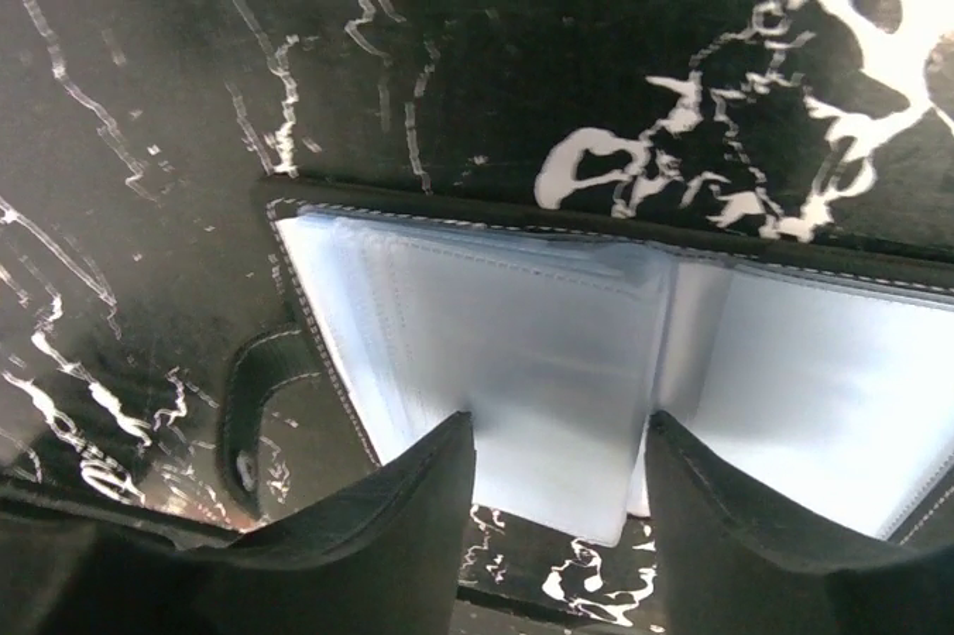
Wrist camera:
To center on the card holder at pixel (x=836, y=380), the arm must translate right.
